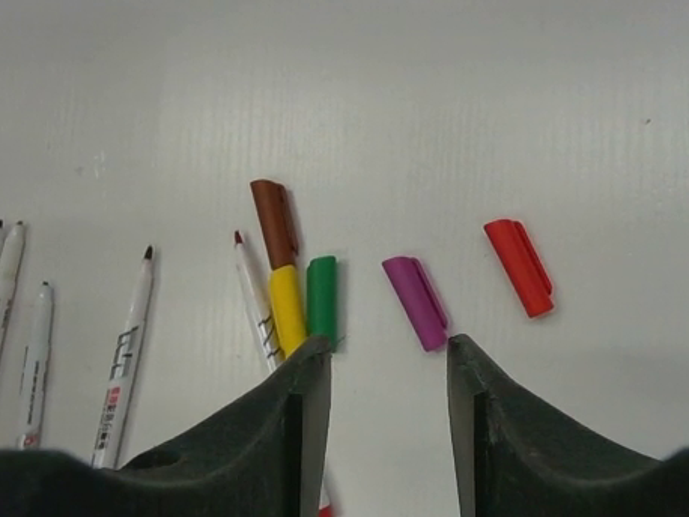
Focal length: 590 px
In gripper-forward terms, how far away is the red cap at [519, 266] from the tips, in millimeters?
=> ~71 millimeters
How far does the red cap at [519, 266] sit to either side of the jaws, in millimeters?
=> 52 millimeters right
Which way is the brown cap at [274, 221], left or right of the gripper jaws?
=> left
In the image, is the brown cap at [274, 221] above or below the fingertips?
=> above
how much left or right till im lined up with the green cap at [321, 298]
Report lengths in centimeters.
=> 2.9 centimeters left
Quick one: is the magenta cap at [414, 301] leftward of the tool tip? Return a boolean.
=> false
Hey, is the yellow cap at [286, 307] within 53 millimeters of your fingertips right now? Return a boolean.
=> false
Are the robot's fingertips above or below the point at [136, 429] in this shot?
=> above
